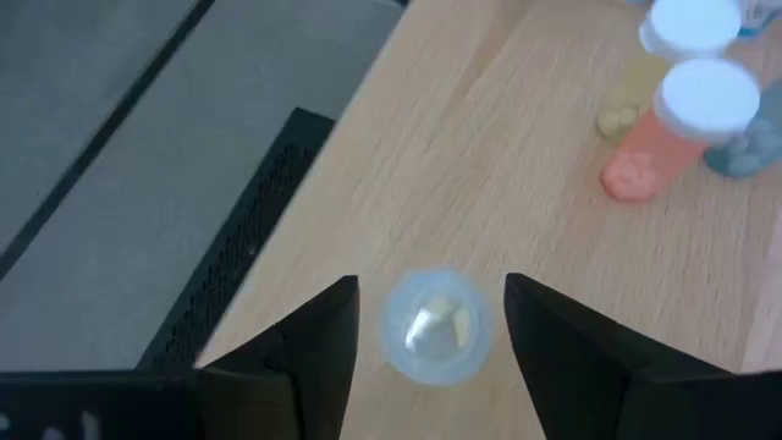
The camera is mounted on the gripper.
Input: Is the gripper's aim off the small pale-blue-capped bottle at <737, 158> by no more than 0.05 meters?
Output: nope
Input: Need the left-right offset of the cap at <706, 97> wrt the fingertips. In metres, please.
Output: right: 0.08
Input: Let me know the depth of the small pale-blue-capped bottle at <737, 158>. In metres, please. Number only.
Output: 0.16
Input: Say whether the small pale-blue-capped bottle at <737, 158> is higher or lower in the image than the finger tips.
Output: higher
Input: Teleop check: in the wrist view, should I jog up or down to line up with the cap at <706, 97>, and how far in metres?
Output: up: 0.05
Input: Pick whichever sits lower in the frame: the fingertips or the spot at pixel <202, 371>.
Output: the spot at pixel <202, 371>
